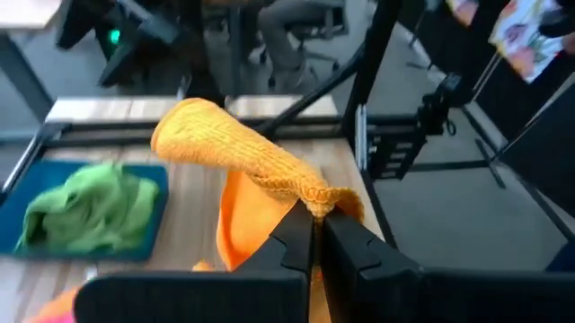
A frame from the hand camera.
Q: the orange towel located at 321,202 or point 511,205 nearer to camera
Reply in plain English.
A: Looking at the orange towel located at 321,202 and point 511,205, the camera sits closer to the orange towel located at 321,202.
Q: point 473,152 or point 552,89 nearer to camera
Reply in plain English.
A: Looking at point 473,152 and point 552,89, the camera sits closer to point 552,89.
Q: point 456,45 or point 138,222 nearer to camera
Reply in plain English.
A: Looking at point 456,45 and point 138,222, the camera sits closer to point 138,222.
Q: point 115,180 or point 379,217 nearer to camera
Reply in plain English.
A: Looking at point 115,180 and point 379,217, the camera sits closer to point 115,180.
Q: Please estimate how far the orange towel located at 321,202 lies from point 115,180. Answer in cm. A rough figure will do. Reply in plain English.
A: The actual distance between the orange towel located at 321,202 and point 115,180 is close to 54 cm.
